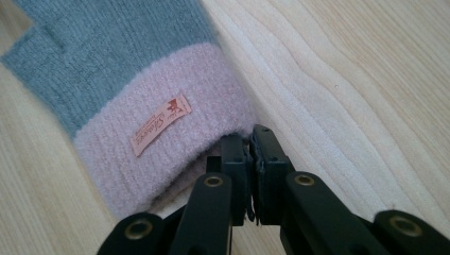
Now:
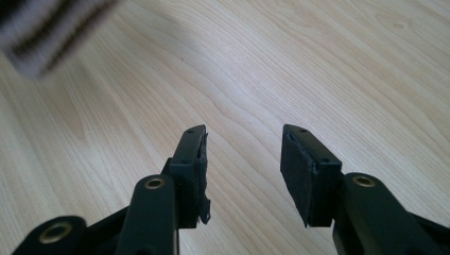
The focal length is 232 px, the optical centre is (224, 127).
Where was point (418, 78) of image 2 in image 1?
out of view
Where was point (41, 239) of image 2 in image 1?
on the gripper
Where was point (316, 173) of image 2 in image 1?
on the gripper
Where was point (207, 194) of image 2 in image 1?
hidden
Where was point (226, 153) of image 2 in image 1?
[304, 124]
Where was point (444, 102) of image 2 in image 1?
out of view
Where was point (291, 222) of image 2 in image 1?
hidden
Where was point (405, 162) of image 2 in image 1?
out of view
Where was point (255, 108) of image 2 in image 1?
[346, 67]
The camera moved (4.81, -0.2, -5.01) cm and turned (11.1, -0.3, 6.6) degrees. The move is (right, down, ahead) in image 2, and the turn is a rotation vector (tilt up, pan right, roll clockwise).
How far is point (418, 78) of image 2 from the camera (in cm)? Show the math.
In image 1: out of view, so can't triangulate
Depth by eye ≈ 20.3 cm
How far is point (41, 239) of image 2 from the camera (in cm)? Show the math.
In image 1: it moves with the camera, so can't triangulate
Depth by eye ≈ 5.2 cm
